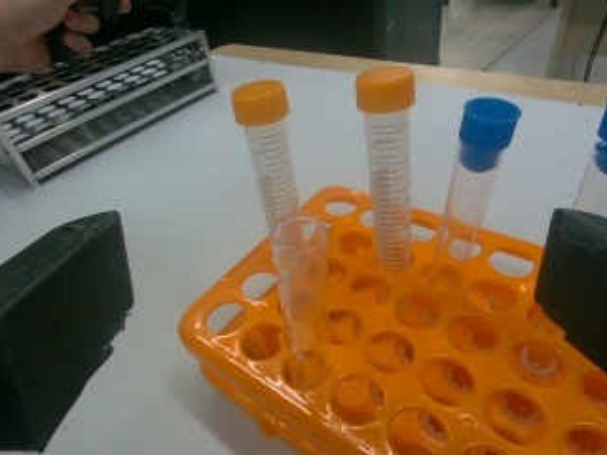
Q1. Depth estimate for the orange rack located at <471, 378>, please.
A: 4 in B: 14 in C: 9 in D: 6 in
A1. D

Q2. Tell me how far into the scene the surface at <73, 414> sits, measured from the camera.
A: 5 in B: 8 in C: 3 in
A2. B

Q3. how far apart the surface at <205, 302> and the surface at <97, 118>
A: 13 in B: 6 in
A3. A

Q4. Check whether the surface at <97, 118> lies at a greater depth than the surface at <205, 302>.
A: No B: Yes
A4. B

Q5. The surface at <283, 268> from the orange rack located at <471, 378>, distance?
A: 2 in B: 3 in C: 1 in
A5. B

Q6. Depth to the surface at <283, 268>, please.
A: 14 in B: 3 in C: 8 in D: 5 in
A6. D

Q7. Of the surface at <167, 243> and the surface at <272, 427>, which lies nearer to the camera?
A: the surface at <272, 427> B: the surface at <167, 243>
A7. A

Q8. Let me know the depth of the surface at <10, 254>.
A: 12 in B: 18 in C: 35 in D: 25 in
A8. A

